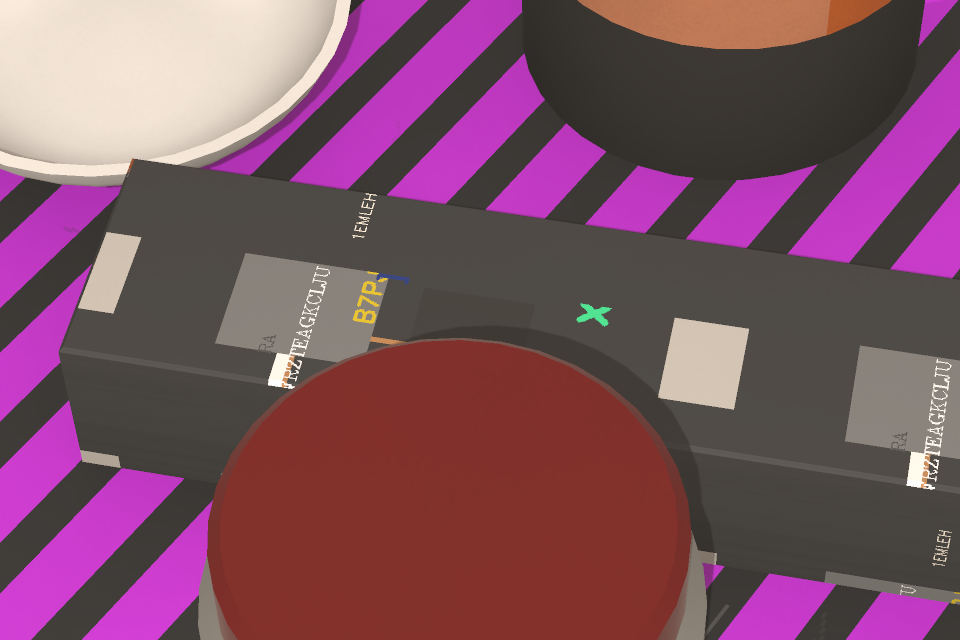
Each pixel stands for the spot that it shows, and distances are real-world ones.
**Measure the straight-line distance from point (x=860, y=394) to point (x=879, y=495).**
2.0 cm

**Depth to point (x=439, y=495), please.**
40.6 cm

**How far does the camera sit from point (x=879, y=495)?**
50.5 cm

